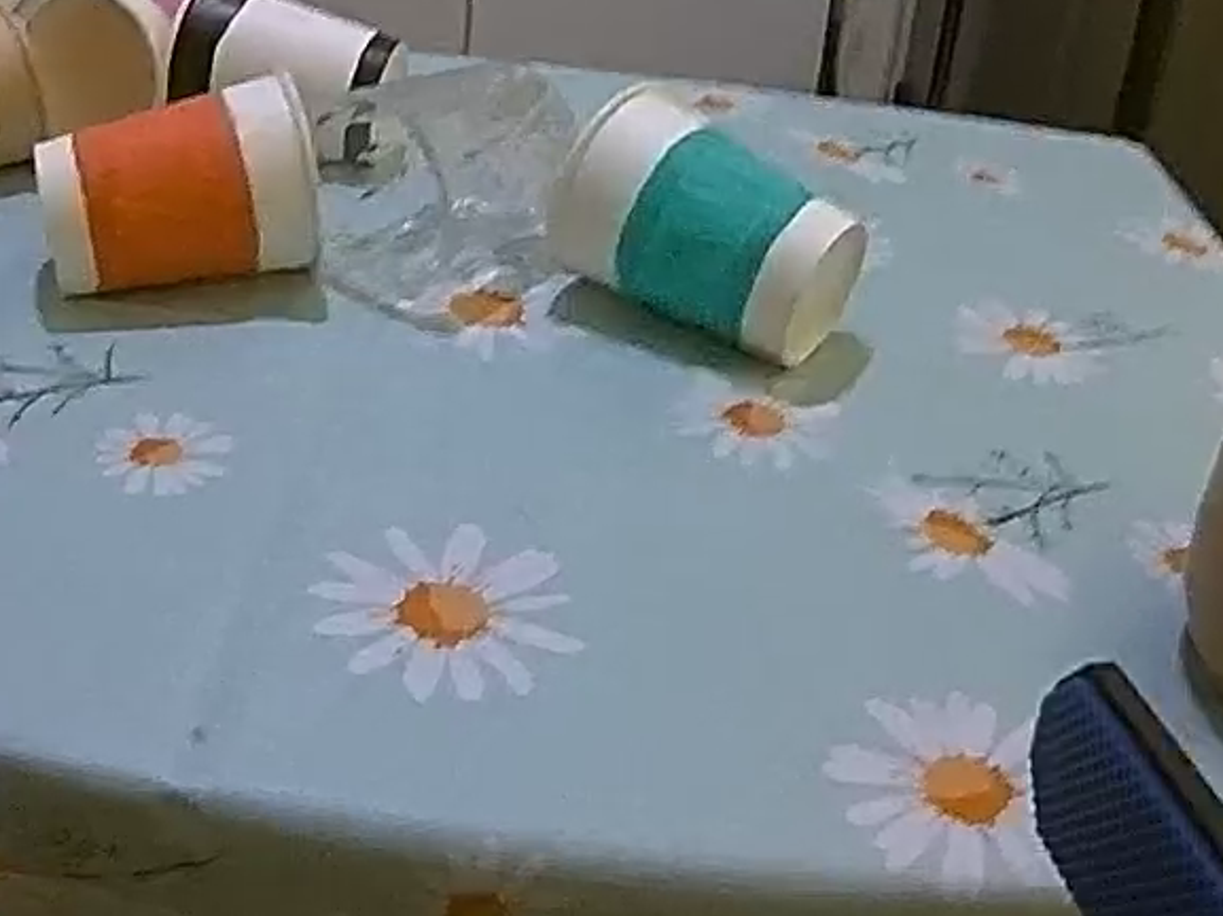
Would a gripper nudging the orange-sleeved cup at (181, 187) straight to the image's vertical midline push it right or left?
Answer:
right
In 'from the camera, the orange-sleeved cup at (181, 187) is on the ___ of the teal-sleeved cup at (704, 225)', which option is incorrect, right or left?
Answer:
right
